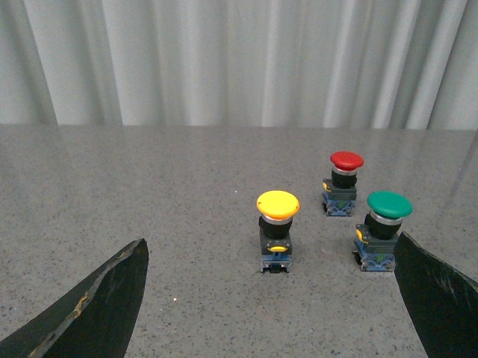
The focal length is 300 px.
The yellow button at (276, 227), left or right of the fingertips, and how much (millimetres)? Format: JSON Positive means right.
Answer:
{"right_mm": 25}
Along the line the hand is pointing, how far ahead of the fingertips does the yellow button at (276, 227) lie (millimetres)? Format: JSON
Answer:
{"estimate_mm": 129}
